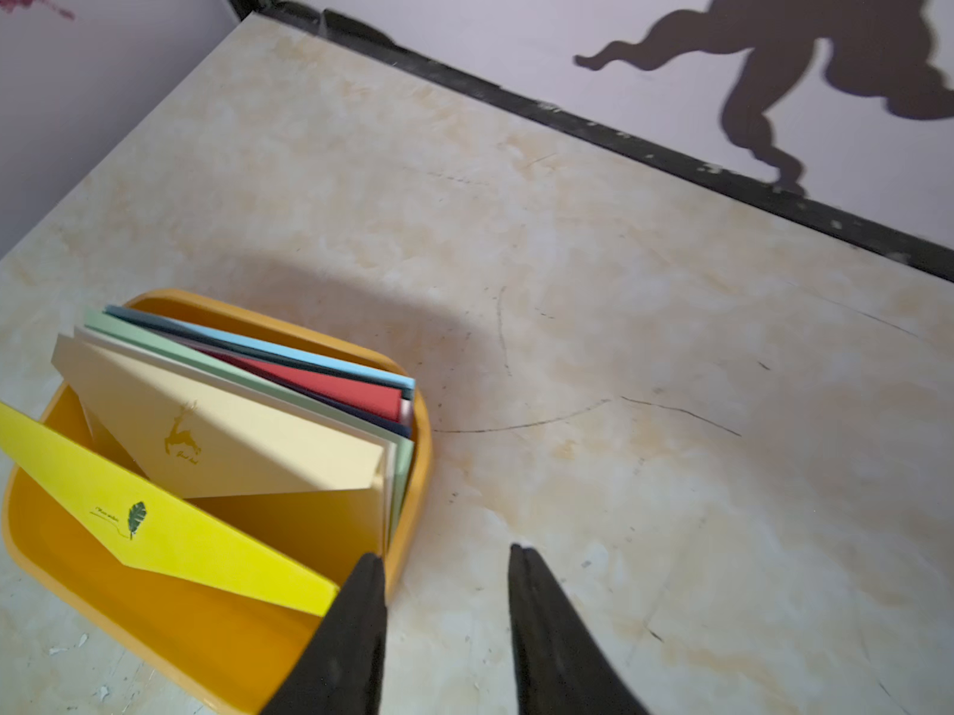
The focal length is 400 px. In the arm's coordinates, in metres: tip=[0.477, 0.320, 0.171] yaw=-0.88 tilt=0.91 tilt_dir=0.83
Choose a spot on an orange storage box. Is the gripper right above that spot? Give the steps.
Orange storage box: pixel (223, 642)
Where the gripper would land: (493, 555)
Offset right in the picture ≈ -0.138 m
Offset up in the picture ≈ -0.039 m
Picture right, in the arm's axes = (cos(yaw), sin(yaw)) = (cos(-0.88), sin(-0.88)) = (0.637, -0.771)
Picture up, in the arm's axes = (-sin(yaw), cos(yaw)) = (0.771, 0.637)
Move = offset right × picture right + offset up × picture up = -0.138 × (0.637, -0.771) + (-0.039) × (0.771, 0.637) = (-0.118, 0.082) m
Goal = tip + move = (0.477, 0.320) + (-0.118, 0.082) = (0.359, 0.402) m
Length of the move = √((-0.118)² + 0.082²) = 0.144 m
Lined up (within 0.02 m)? 0.144 ≥ 0.02, so no
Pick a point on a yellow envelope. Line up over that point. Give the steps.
Yellow envelope: pixel (164, 537)
Where the gripper would land: (493, 555)
Offset right in the picture ≈ -0.134 m
Offset up in the picture ≈ 0.006 m
Picture right, in the arm's axes = (cos(yaw), sin(yaw)) = (cos(-0.88), sin(-0.88)) = (0.637, -0.771)
Picture up, in the arm's axes = (-sin(yaw), cos(yaw)) = (0.771, 0.637)
Move = offset right × picture right + offset up × picture up = -0.134 × (0.637, -0.771) + 0.006 × (0.771, 0.637) = (-0.081, 0.107) m
Goal = tip + move = (0.477, 0.320) + (-0.081, 0.107) = (0.396, 0.427) m
Length of the move = √((-0.081)² + 0.107²) = 0.134 m
Lined up before moving (within 0.02 m)? 0.134 ≥ 0.02, so no
